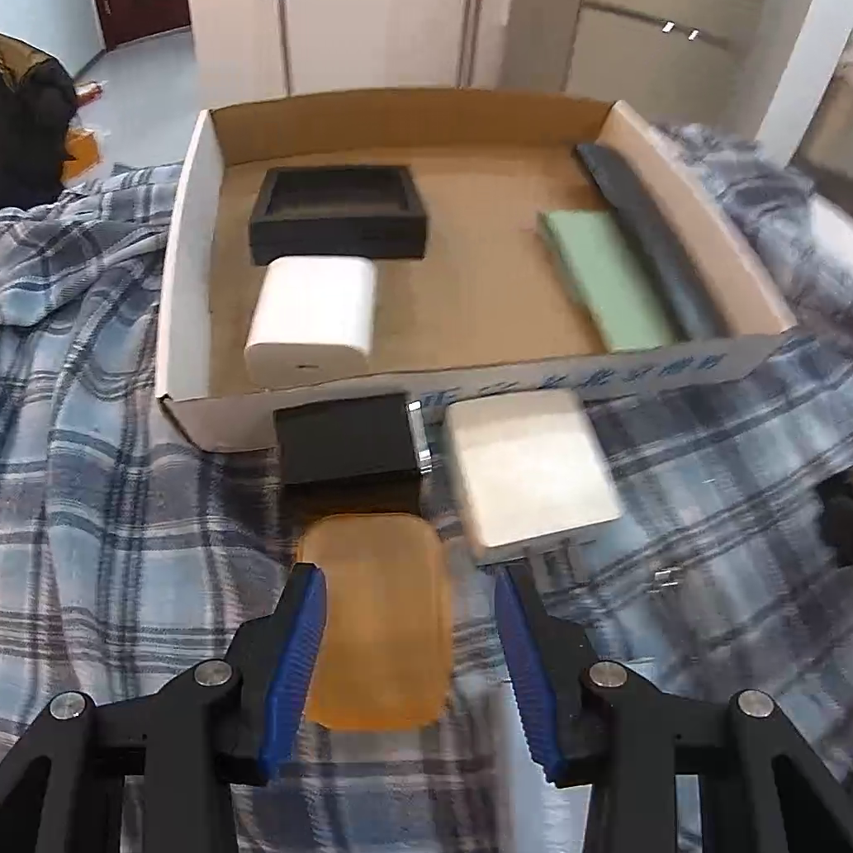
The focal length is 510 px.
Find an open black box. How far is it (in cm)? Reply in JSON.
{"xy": [338, 215], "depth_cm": 17.3}
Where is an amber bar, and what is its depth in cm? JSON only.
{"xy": [379, 632], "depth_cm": 12.0}
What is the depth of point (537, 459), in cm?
15.0
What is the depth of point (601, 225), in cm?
22.0
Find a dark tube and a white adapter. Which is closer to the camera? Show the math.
Dark tube: at (651, 253), depth ≈ 20.4 cm
White adapter: at (313, 327), depth ≈ 15.9 cm
Compare the depths: 15.9 < 20.4
Closer to the camera: white adapter
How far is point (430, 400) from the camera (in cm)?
15.3
